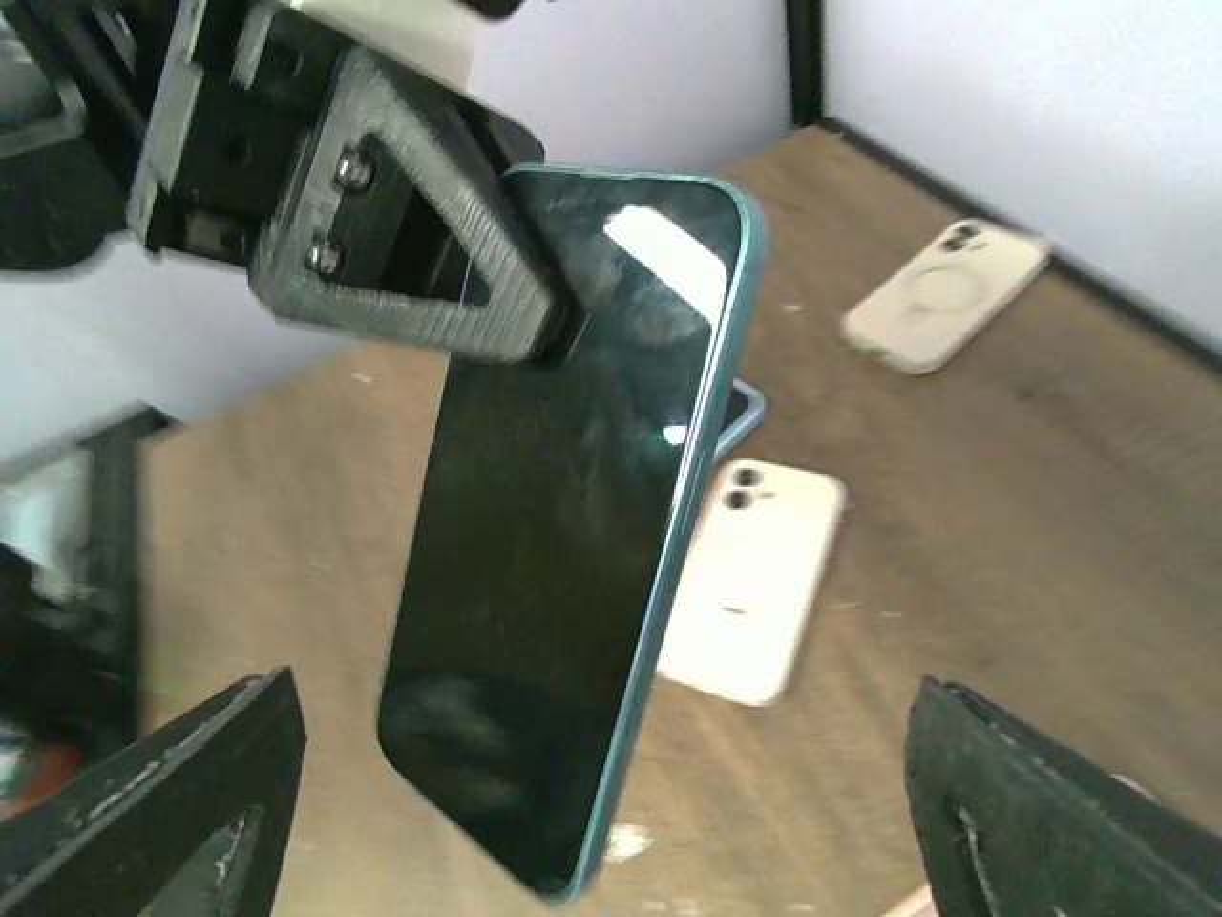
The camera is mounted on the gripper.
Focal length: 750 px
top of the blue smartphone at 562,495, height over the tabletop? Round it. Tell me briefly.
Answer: Its top is 33 centimeters up.
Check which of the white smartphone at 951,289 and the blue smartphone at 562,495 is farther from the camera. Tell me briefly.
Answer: The white smartphone, I'd say.
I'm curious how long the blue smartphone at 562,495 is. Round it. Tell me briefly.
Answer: It measures roughly 14 centimeters.
